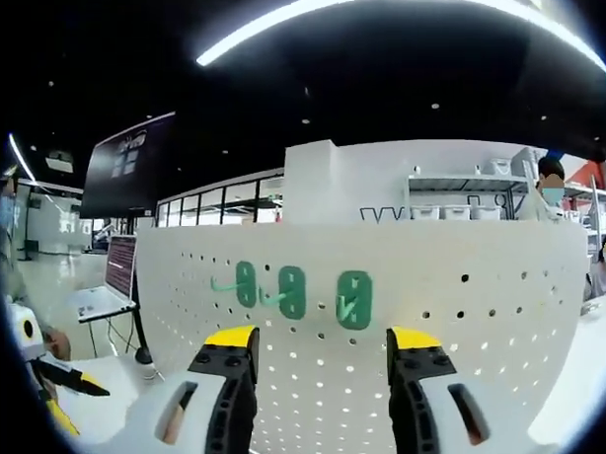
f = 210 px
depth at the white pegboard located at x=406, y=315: 12 cm.
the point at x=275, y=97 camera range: 217 cm.
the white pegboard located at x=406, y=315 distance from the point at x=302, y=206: 271 cm.
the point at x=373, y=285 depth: 13 cm.
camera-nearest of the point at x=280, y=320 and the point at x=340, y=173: The point at x=280, y=320.
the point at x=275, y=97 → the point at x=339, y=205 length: 164 cm.
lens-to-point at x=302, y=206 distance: 281 cm.
